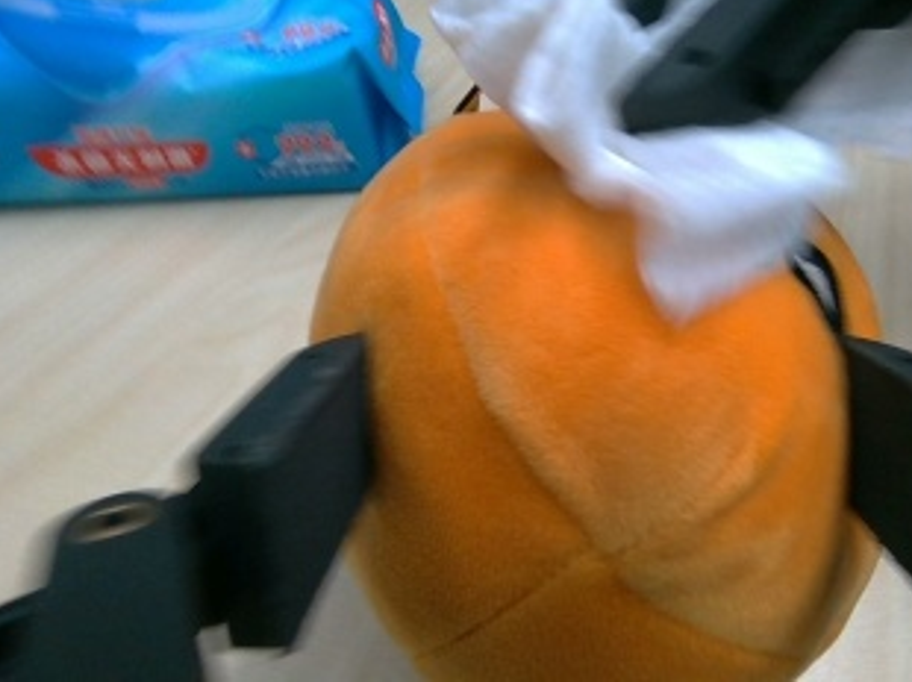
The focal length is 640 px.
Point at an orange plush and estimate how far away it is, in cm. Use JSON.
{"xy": [610, 536], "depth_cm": 7.0}
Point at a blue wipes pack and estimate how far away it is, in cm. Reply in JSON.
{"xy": [122, 86], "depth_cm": 22.4}
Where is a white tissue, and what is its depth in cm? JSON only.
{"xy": [725, 189], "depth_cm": 8.2}
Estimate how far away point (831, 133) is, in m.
0.100
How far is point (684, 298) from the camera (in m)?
0.084
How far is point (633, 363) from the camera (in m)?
0.082
